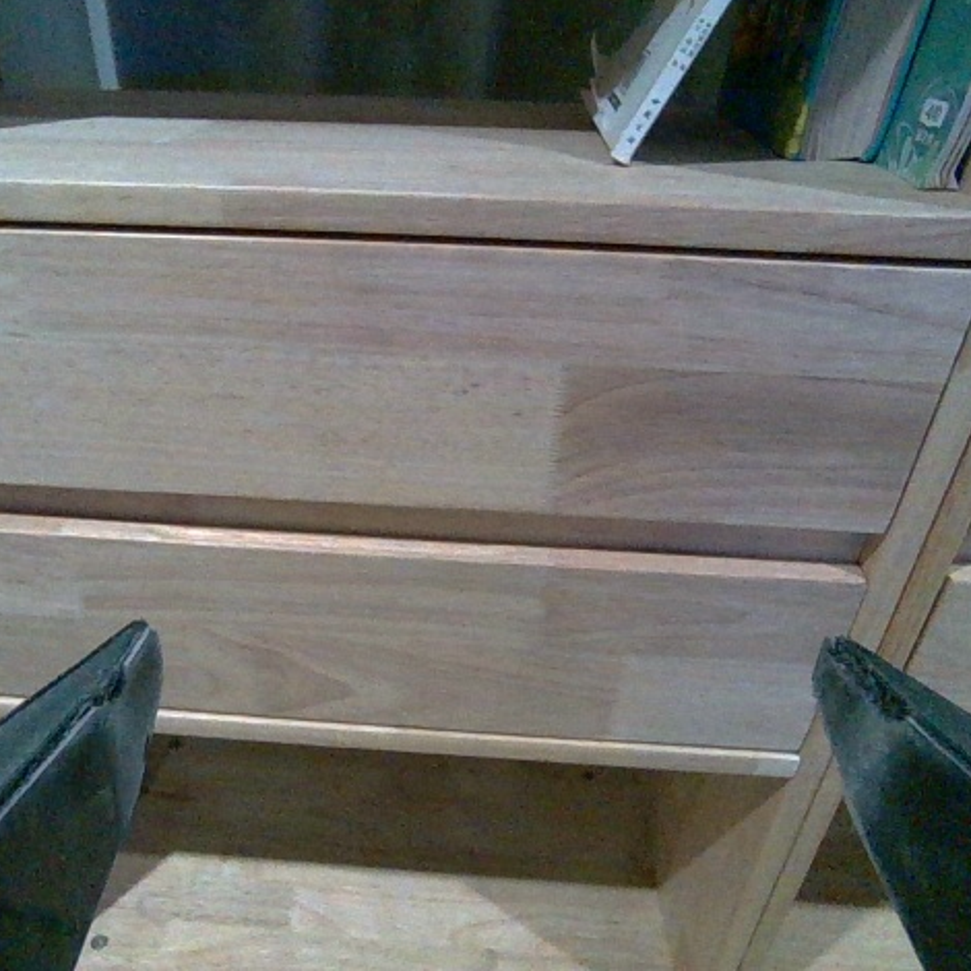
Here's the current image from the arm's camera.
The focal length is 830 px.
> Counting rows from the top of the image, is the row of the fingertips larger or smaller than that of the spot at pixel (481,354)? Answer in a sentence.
The row number is larger for the fingertips.
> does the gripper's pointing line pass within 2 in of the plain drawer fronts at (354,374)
No
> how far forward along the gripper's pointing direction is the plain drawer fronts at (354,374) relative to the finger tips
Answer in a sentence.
The gripper's remaining advance to be level with the plain drawer fronts at (354,374) is 0.272 m.
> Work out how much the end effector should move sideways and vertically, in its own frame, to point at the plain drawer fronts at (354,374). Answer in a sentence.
To center the plain drawer fronts at (354,374) on the tool axis, the gripper moves 0.034 m left and 0.074 m down.
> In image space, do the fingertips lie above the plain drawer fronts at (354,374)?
No.
